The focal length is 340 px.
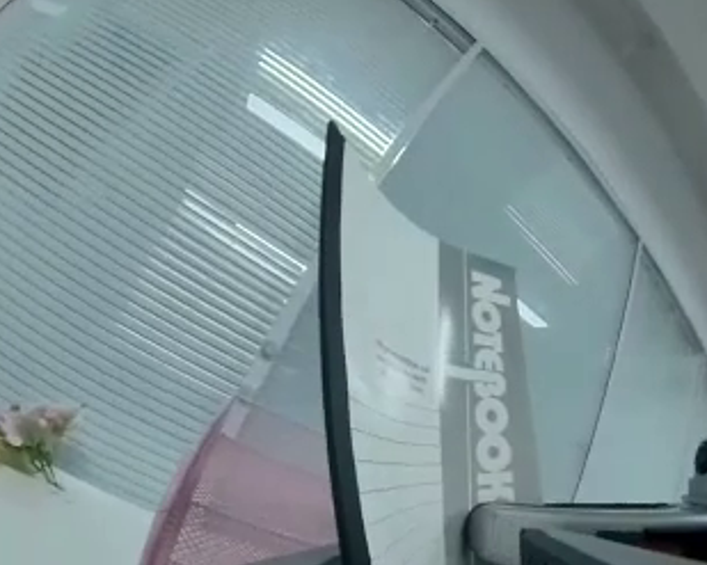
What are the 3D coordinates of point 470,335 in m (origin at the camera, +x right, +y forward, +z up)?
(0.063, 0.180, -0.028)

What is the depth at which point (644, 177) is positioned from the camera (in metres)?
1.29

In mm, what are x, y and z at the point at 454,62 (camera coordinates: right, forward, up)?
(276, 1004, 703)

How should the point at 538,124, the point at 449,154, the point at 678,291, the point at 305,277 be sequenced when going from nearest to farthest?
the point at 305,277 < the point at 449,154 < the point at 538,124 < the point at 678,291

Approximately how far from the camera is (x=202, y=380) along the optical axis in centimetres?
62.3

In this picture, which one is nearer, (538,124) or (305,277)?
(305,277)

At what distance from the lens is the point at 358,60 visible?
88.6cm

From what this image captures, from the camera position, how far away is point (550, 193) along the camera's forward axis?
1.04 meters

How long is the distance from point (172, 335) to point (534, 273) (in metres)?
0.94

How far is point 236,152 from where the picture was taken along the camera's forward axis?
0.73m

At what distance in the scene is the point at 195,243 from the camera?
2.209 ft

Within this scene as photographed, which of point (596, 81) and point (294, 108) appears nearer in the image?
point (294, 108)

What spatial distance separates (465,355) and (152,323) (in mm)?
617

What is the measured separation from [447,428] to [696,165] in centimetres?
264.7

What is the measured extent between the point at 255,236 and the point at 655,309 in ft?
5.33

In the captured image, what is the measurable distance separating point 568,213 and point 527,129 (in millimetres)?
324

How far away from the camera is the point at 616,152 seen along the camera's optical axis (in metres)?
1.23

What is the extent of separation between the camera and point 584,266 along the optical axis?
3.421 ft

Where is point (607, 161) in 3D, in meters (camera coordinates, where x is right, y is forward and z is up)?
(1.012, 1.191, 0.563)

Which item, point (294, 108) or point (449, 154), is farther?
point (449, 154)

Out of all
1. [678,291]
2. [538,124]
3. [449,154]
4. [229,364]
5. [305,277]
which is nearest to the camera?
[229,364]

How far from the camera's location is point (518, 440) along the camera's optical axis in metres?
0.15

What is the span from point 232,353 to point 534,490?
2.003ft
